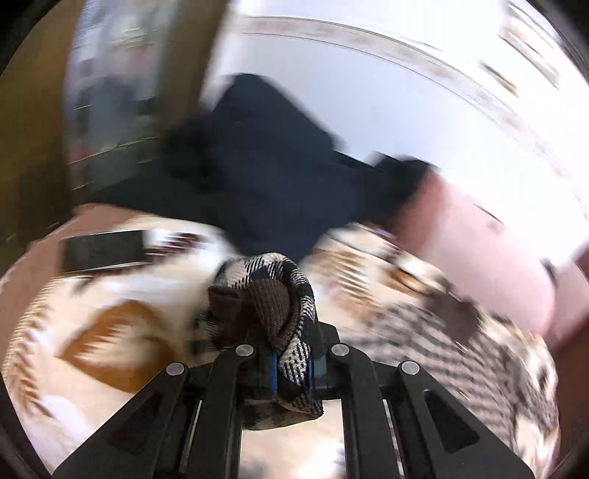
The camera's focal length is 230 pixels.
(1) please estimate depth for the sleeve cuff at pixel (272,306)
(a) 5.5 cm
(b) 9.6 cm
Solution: b
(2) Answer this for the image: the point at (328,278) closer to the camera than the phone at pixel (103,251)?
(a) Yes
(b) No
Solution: b
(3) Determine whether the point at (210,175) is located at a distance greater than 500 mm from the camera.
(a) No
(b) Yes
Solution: a
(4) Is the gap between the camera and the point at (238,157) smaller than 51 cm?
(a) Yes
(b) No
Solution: a
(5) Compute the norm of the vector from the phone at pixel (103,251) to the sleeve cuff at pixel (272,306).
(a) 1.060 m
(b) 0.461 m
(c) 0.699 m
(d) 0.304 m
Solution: d
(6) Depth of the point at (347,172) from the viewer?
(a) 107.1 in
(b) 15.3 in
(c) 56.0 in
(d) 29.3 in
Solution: b
